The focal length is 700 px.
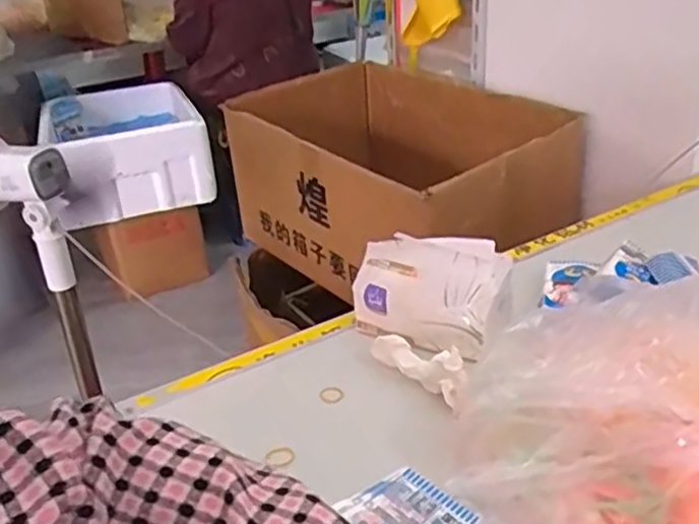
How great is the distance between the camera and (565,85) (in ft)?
4.298

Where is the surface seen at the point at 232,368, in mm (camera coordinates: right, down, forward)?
(-106, 96, 627)

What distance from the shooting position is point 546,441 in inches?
17.23

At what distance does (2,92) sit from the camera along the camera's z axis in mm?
2097

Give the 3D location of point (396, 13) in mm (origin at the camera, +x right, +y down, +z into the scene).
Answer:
(91, -476, 1334)

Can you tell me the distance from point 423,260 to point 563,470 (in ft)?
0.762

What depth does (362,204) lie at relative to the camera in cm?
96.8

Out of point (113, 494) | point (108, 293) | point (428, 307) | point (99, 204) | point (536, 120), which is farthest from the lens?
point (108, 293)

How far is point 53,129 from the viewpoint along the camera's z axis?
1.760 meters

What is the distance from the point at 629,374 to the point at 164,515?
0.861 ft

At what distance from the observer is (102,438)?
0.320 metres

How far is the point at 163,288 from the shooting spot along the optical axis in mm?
2009

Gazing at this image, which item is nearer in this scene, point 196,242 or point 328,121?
point 328,121

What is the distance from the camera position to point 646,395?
391 millimetres

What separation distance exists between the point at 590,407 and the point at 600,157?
3.566 feet

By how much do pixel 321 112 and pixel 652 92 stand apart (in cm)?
64.0

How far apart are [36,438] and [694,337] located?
1.144 feet

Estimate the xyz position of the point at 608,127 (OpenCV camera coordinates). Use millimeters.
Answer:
(512, -267, 1378)

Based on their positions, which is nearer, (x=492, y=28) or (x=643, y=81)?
(x=492, y=28)

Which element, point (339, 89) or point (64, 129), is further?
point (64, 129)

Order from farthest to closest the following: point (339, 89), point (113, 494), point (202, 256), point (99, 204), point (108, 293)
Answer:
point (202, 256)
point (108, 293)
point (99, 204)
point (339, 89)
point (113, 494)

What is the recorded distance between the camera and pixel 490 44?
119.8 cm

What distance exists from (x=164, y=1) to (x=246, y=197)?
0.908 m
